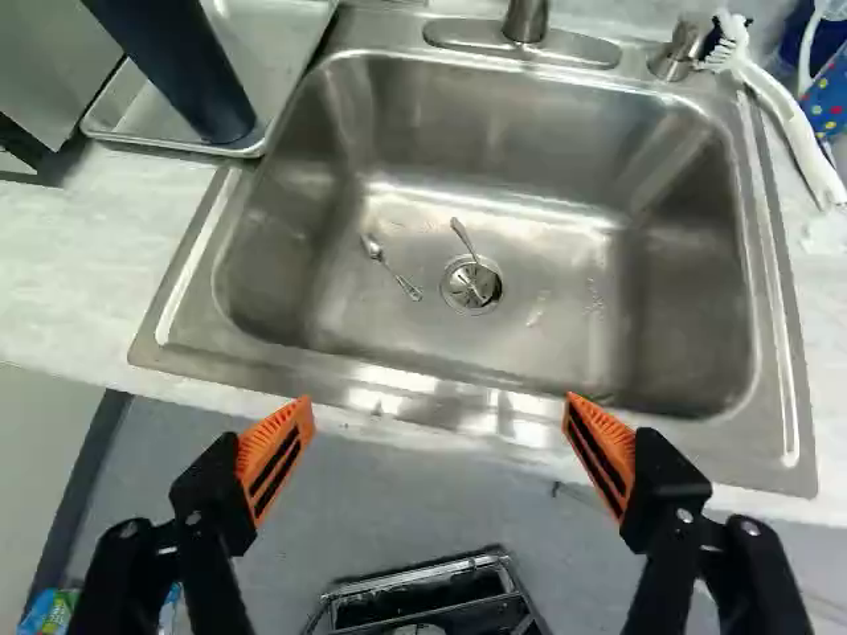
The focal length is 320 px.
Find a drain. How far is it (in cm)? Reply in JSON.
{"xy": [471, 287], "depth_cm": 54.5}
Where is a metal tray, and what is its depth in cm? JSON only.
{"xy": [269, 39], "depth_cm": 41.8}
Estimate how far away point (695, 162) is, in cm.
39.9
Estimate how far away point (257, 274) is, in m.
0.38
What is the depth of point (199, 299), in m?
0.31
